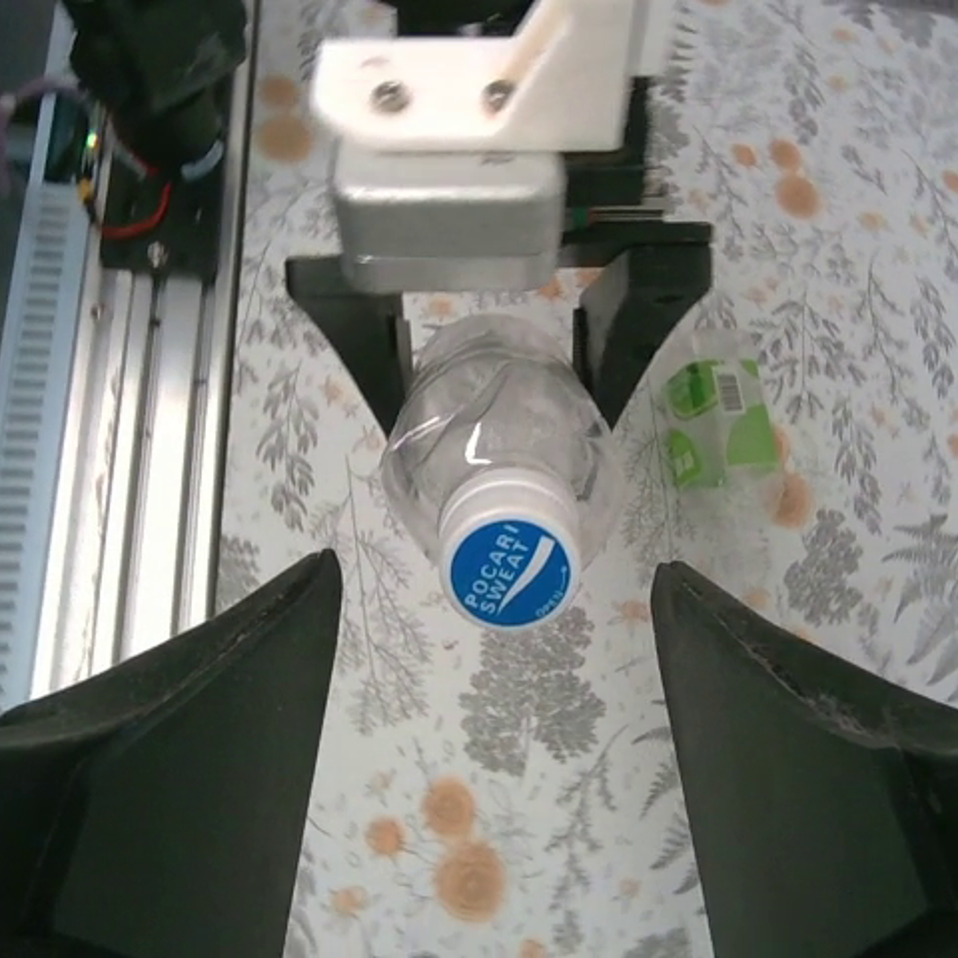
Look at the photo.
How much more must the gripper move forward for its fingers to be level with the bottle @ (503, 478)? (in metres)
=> That'd be 0.025 metres.
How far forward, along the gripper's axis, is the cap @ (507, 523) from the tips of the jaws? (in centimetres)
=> Looks like 1.2 centimetres.
